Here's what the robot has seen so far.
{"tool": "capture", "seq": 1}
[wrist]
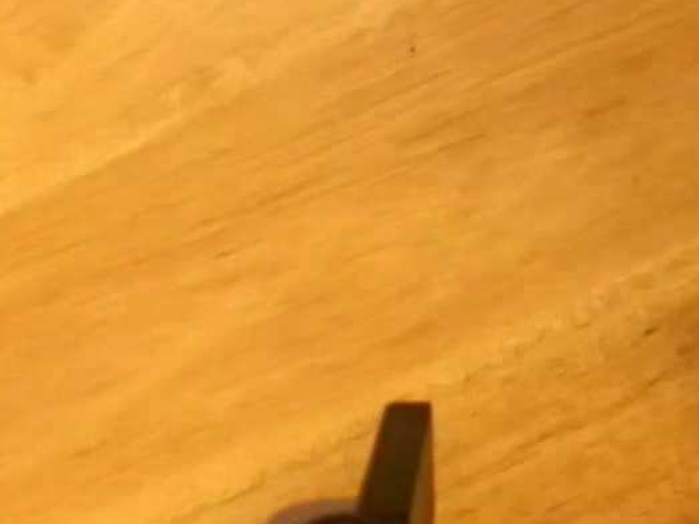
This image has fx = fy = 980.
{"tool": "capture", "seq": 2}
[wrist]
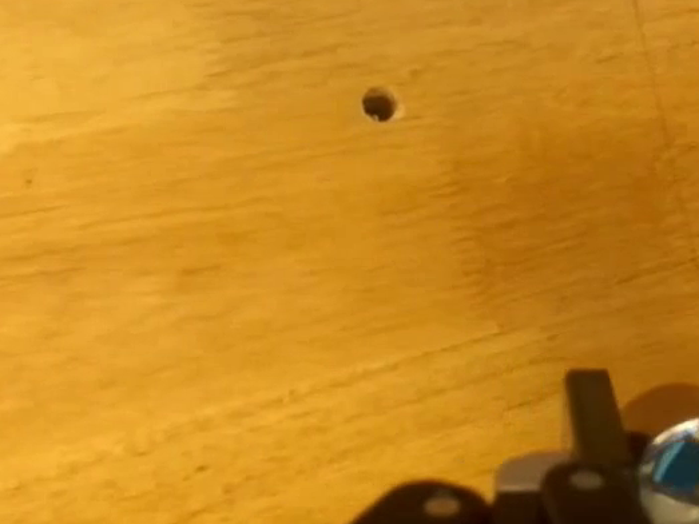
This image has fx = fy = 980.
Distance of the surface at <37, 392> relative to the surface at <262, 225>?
7.1 cm.
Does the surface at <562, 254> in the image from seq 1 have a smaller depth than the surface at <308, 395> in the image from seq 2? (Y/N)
Y.
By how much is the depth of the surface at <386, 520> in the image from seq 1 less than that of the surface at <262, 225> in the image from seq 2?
15.1 cm.
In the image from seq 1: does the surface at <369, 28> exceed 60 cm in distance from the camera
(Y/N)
N.
